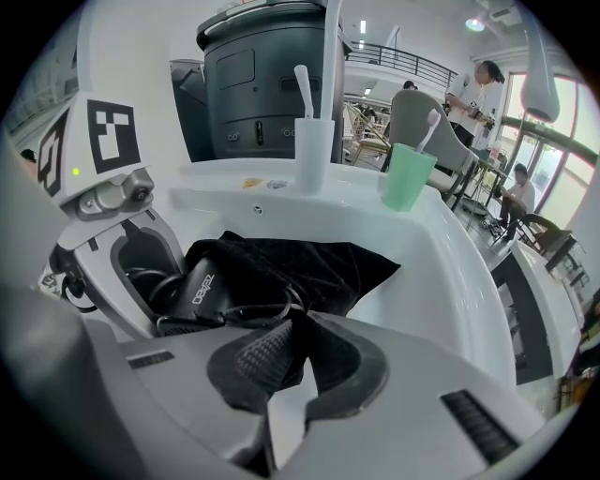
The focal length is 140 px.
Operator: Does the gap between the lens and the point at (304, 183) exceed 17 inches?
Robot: no
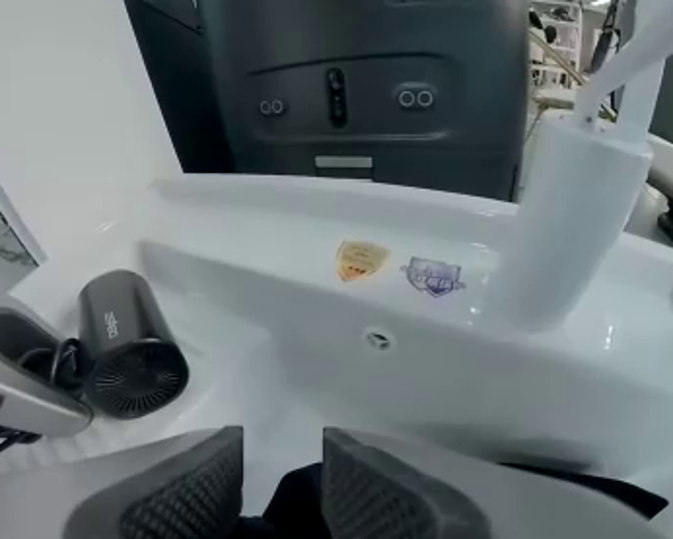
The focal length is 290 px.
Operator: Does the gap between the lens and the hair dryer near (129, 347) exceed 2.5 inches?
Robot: yes
